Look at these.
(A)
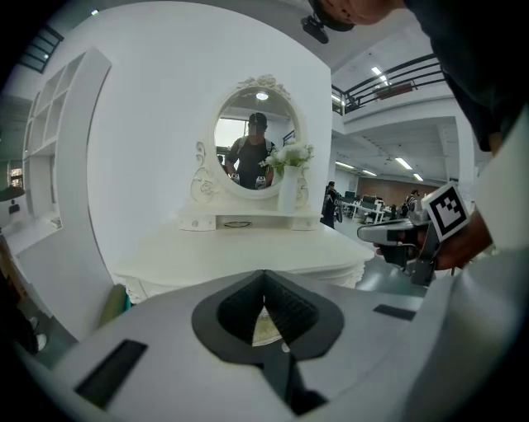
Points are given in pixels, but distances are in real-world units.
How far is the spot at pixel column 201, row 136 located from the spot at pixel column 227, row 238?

18.9 inches

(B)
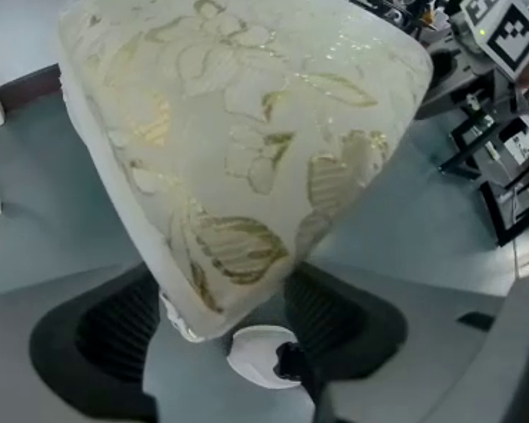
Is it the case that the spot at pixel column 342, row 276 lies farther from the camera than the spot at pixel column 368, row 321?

Yes

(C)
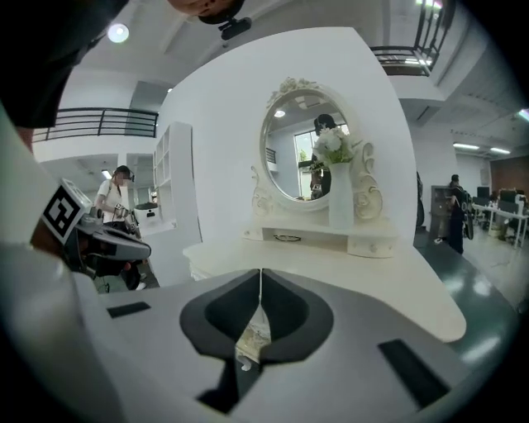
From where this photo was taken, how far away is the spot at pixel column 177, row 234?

42.0 inches

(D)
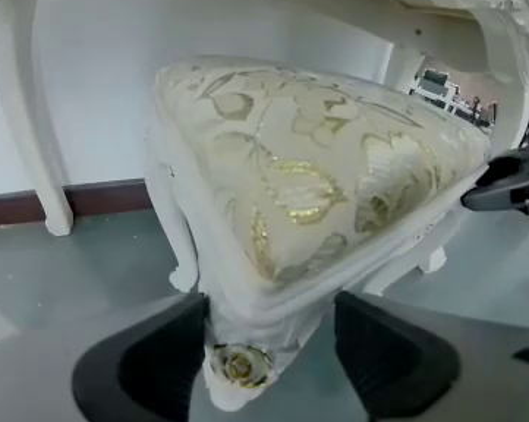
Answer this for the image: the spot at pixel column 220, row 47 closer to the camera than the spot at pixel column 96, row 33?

No

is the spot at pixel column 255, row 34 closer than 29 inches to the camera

Yes

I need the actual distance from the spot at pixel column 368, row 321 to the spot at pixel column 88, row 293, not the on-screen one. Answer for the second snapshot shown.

3.3 inches

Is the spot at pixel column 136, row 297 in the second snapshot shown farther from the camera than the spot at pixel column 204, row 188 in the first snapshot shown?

No

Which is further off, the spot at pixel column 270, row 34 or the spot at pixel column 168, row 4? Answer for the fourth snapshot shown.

The spot at pixel column 270, row 34

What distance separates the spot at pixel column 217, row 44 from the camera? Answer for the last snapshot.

16.4 inches

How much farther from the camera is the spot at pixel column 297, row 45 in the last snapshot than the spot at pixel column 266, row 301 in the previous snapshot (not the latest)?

15.3 inches

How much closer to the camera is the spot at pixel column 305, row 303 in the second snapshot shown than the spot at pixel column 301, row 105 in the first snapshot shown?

19.2 inches

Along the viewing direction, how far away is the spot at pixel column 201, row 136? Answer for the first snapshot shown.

19.4 inches

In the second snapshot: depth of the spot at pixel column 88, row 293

2.2 inches

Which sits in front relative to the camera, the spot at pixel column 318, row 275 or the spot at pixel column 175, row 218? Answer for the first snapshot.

The spot at pixel column 318, row 275

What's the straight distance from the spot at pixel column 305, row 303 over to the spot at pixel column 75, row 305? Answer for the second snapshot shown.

3.1 inches

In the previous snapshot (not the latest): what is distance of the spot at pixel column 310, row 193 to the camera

21.0 inches

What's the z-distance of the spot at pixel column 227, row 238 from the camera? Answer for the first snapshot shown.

18.4 inches

